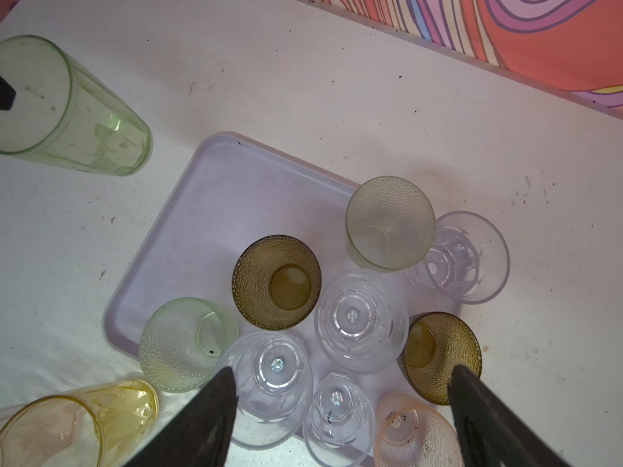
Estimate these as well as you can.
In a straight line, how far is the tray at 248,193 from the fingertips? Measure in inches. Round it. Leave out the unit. 12
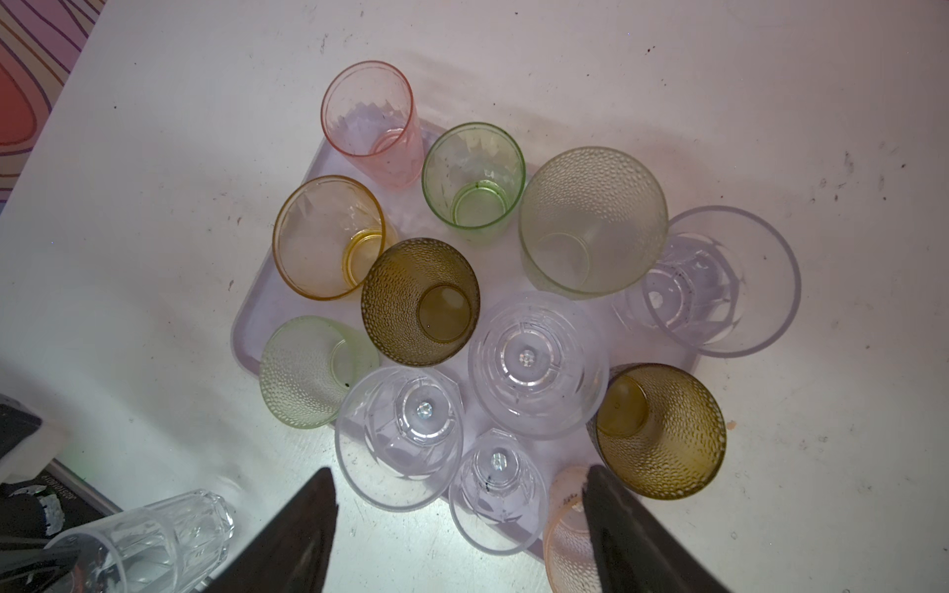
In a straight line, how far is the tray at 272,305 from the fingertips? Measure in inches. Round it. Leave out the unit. 12
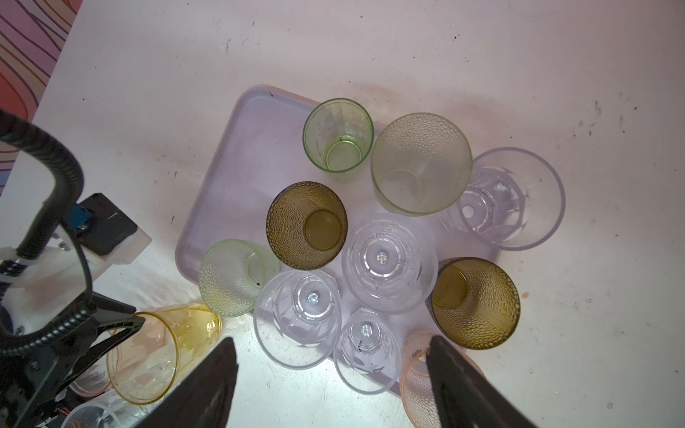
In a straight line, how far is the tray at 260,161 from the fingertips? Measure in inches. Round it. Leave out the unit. 11
